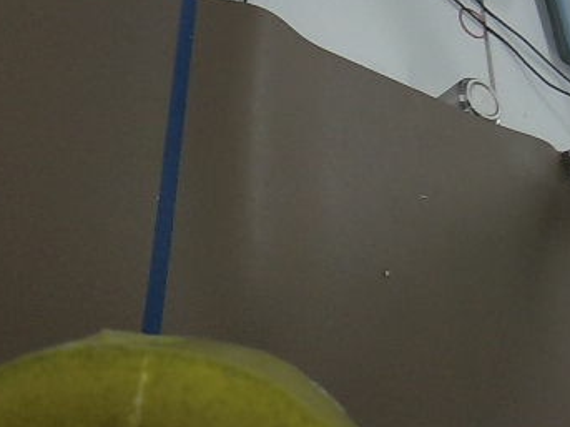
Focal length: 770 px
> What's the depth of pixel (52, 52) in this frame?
17 inches
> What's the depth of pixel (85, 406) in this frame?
4 inches
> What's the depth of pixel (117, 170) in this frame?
17 inches
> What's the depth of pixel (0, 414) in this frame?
4 inches
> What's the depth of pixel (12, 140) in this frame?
16 inches
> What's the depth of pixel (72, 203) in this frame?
16 inches
